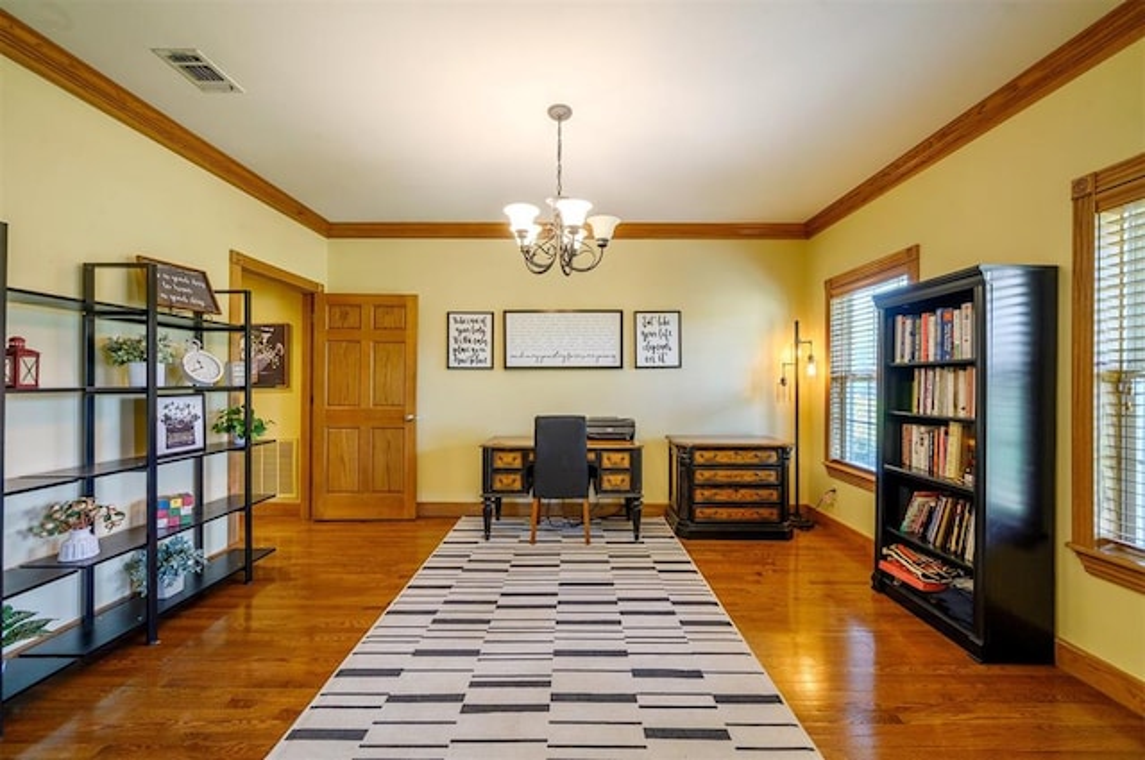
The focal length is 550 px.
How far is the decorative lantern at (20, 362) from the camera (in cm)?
212.3
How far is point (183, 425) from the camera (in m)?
2.808
